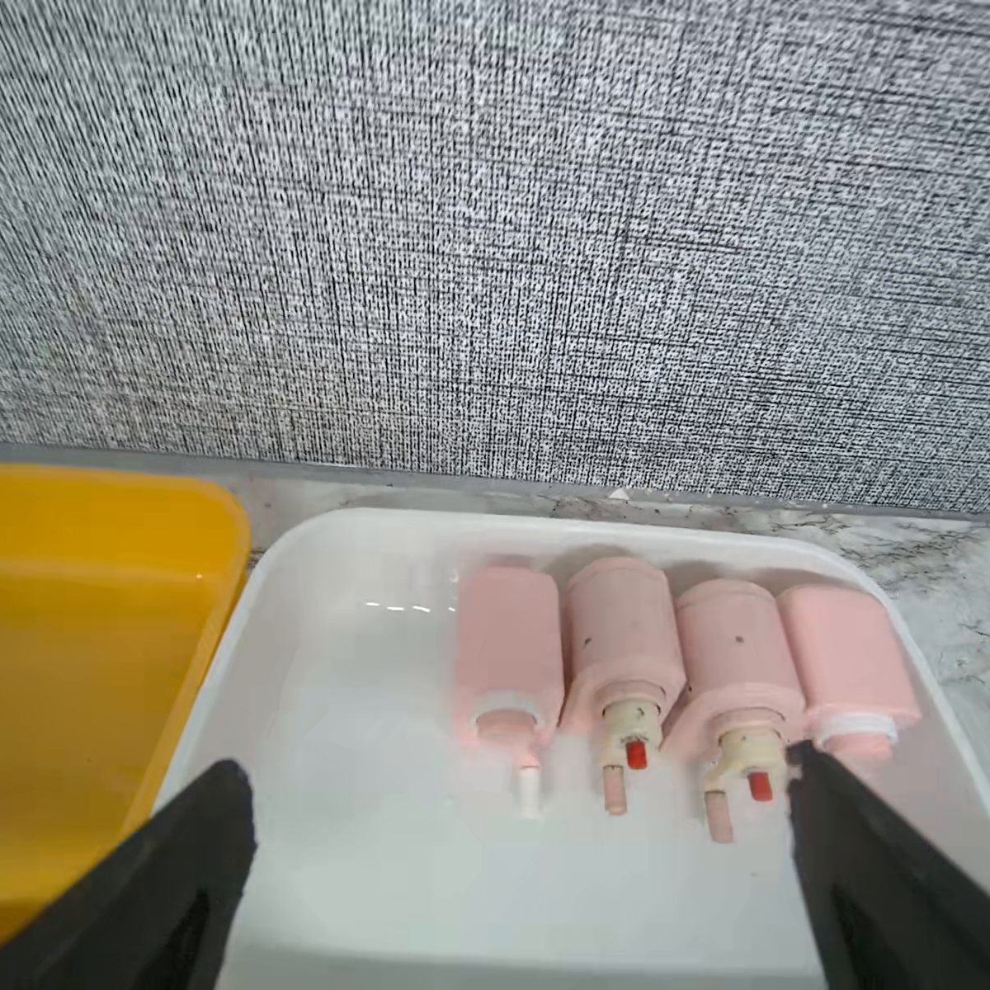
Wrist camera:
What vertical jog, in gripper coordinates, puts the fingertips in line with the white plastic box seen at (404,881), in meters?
It's 0.192 m down in the gripper's frame.
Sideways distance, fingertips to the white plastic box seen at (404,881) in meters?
Approximately 0.056 m to the left.
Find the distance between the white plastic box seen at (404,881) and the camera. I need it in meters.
It's about 0.266 m away.
